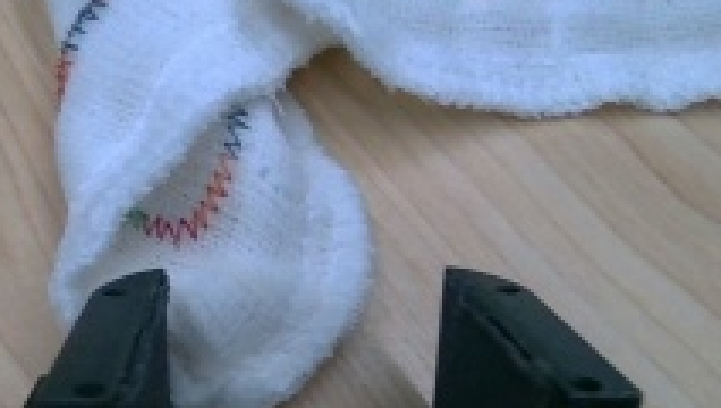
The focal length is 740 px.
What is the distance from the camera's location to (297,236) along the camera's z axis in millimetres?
117

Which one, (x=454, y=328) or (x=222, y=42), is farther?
(x=222, y=42)

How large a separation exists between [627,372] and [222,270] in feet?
0.218

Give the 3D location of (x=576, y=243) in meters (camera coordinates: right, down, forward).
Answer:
(0.036, 0.007, 0.134)

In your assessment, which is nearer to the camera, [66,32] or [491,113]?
[66,32]

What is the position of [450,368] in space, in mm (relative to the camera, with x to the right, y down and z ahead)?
(11, 20, 91)

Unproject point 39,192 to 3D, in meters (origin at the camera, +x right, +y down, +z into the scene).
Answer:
(-0.054, -0.002, 0.120)

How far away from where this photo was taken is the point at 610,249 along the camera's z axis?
0.135m

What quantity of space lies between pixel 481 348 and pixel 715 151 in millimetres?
90

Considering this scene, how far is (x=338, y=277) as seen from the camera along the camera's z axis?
4.58 inches

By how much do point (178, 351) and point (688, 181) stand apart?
0.330 feet

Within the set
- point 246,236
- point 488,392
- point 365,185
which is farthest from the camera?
point 365,185

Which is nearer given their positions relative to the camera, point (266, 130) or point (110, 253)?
point (110, 253)

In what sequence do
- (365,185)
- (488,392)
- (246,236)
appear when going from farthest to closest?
1. (365,185)
2. (246,236)
3. (488,392)

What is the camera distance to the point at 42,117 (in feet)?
0.419

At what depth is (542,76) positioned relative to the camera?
0.498 ft

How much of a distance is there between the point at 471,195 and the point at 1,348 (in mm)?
83

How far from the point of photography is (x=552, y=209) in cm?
13.7

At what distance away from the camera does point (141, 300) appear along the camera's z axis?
0.265 feet

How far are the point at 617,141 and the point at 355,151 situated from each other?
50 mm

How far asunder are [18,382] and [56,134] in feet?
0.140

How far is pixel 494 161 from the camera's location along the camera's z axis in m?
0.141

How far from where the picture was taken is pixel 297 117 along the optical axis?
0.133 meters
